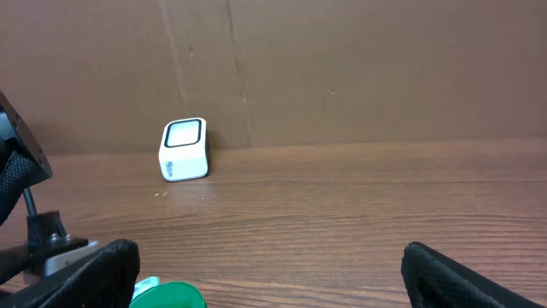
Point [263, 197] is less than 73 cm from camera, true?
yes

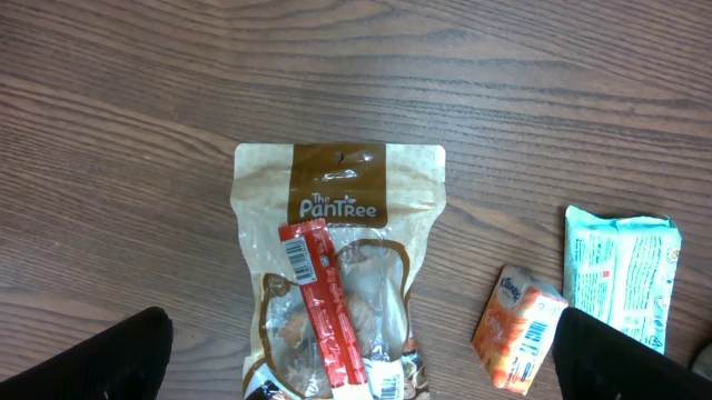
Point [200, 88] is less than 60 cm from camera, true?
yes

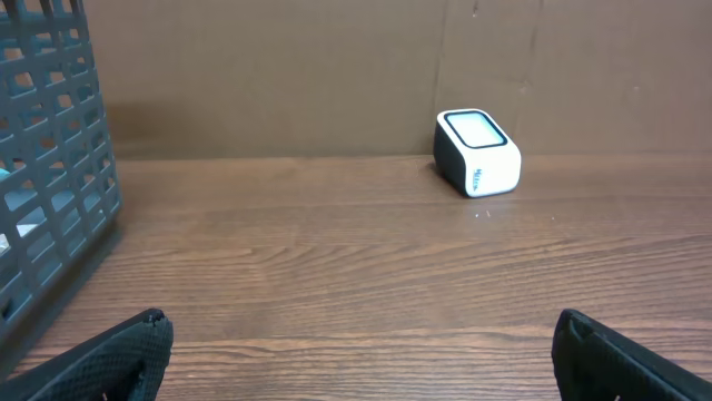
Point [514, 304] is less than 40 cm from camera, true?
yes

